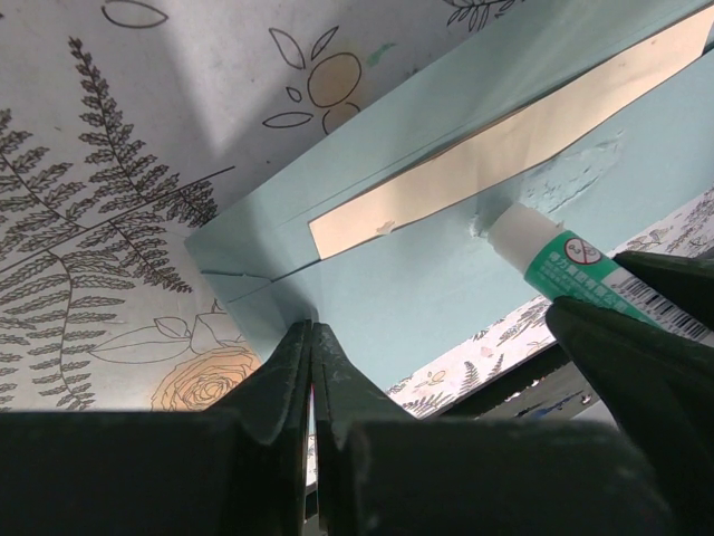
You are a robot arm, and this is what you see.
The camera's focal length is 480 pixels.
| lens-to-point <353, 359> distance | 0.175 metres |
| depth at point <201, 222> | 0.106 metres |
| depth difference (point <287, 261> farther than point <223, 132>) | 0.031 metres |
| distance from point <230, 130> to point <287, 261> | 0.041 metres |
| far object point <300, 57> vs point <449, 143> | Point <449, 143> |
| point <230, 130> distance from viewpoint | 0.096 metres |
